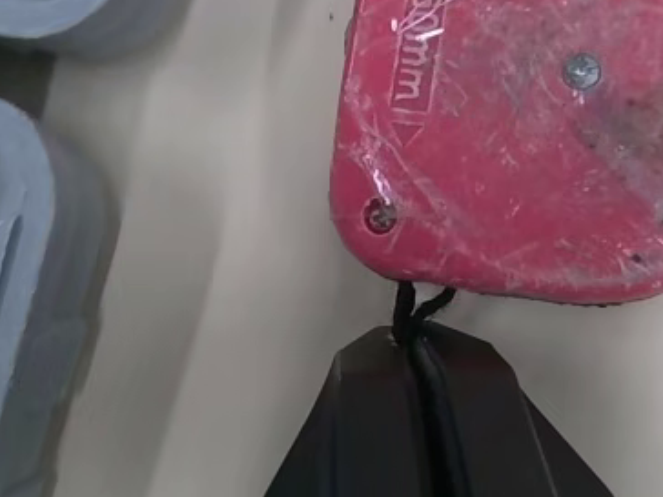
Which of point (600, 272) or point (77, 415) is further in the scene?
point (77, 415)

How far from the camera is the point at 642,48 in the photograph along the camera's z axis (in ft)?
0.279

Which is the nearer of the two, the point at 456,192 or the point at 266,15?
the point at 456,192

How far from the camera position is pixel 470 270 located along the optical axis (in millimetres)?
87

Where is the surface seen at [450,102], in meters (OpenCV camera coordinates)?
(0.014, -0.018, 0.087)

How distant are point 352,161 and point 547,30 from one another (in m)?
0.028

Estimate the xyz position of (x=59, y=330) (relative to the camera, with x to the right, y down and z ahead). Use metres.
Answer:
(-0.038, 0.011, 0.100)

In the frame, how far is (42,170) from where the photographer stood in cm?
9.3

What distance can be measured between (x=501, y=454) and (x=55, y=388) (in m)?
0.066

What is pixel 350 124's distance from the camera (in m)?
0.089

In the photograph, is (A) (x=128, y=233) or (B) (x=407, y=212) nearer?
(B) (x=407, y=212)

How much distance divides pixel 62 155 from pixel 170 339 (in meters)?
0.030

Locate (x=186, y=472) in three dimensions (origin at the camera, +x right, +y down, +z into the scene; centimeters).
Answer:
(-2.2, 3.3, 10.5)

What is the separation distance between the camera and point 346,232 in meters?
0.089

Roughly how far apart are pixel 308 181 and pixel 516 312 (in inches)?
1.39

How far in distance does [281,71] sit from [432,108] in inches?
1.19

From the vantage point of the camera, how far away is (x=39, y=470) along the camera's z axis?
0.105m

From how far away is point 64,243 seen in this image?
0.315 feet

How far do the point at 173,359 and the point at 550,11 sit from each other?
0.230ft

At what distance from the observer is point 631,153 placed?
3.33 inches

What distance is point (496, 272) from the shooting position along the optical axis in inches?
3.41
